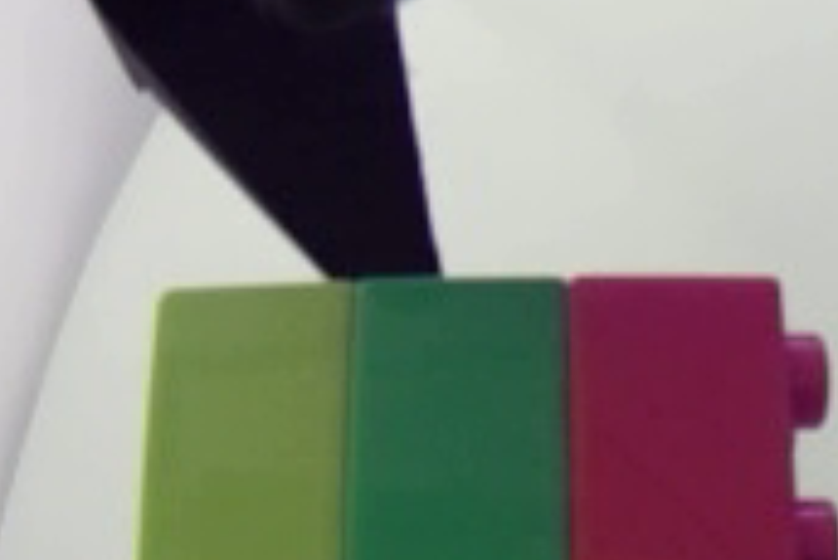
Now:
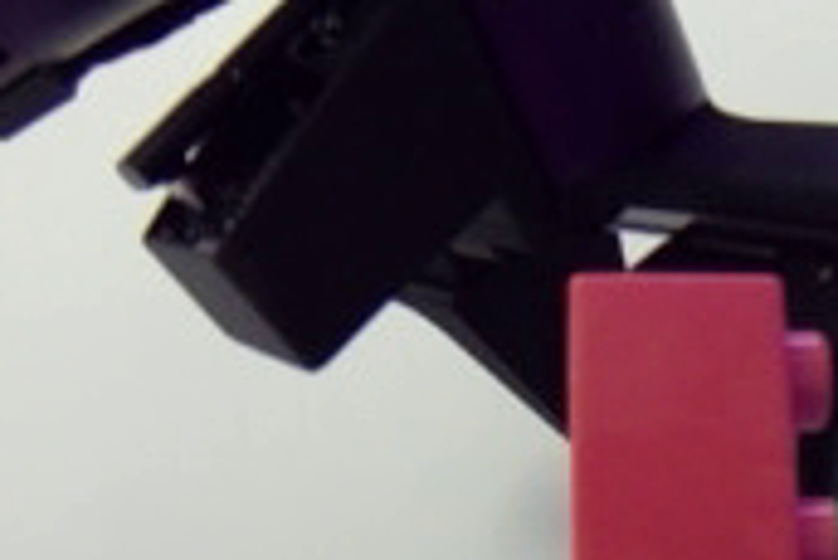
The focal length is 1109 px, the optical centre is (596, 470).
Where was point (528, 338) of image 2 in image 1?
hidden
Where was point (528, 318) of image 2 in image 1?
hidden
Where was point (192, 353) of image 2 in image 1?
hidden
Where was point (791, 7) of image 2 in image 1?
out of view
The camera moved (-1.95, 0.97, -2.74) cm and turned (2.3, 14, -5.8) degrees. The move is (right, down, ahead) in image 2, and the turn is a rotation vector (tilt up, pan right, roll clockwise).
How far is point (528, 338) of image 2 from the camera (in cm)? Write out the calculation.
Same point in image 1: hidden, so can't triangulate
Depth ≈ 23.7 cm
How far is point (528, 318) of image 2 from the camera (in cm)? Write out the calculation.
Same point in image 1: hidden, so can't triangulate
Depth ≈ 23.5 cm
